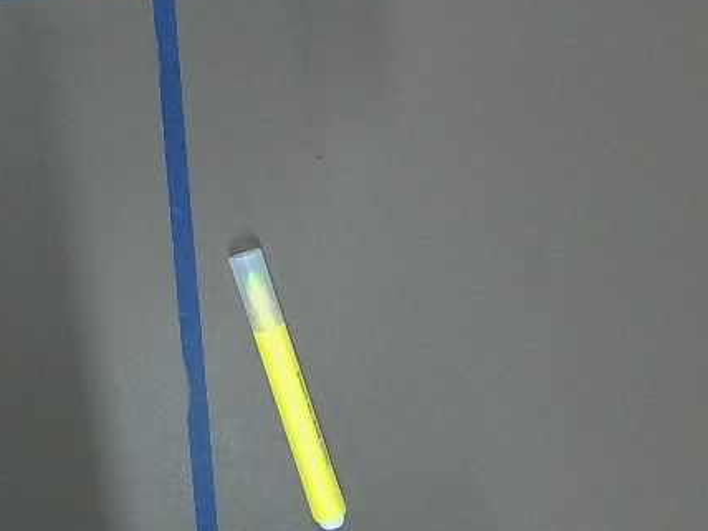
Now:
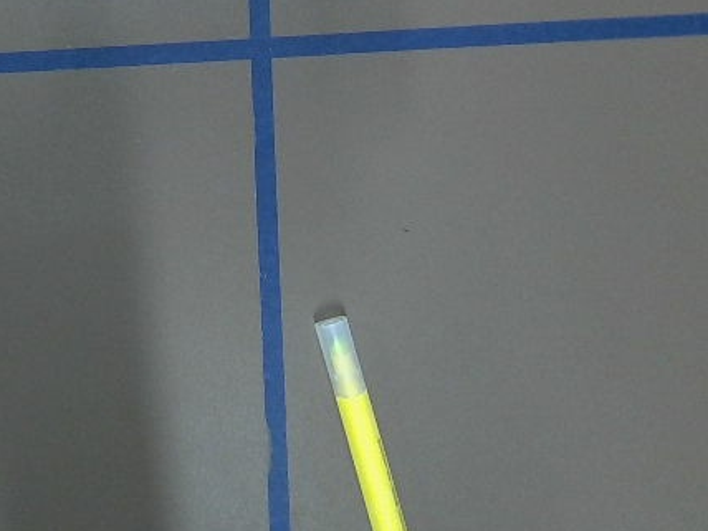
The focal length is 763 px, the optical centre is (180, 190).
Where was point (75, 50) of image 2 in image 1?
out of view
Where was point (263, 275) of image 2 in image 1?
[174, 210]
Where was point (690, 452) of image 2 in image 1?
[611, 369]
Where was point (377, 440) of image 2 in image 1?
[297, 374]
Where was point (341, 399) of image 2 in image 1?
[259, 333]
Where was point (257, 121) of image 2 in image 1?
[161, 48]
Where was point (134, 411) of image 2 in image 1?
[47, 356]
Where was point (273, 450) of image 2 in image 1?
[192, 389]
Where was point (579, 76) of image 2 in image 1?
out of view
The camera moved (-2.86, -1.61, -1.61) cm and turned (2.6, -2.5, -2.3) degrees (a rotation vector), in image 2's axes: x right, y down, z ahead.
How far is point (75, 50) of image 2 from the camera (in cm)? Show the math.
Same point in image 1: out of view, so can't triangulate
Depth ≈ 37.6 cm
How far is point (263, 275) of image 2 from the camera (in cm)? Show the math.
Same point in image 1: (174, 210)
Lens distortion: small
Corrected for the turn = (174, 210) rotated by (-2.6, 2.5, 2.3) degrees = (206, 245)
Parallax in x = 206 − 263 = -57 px
Pixels from centre = 206 − 180 = 26 px
Depth = (focal length × move right − pixels from centre × move ahead) / parallax = (763 × (-2.86) − 26 × (-1.61)) / (-57) = (-2182.18 − (-41.86)) / (-57) = -2140.32 / (-57) = 37.5 cm
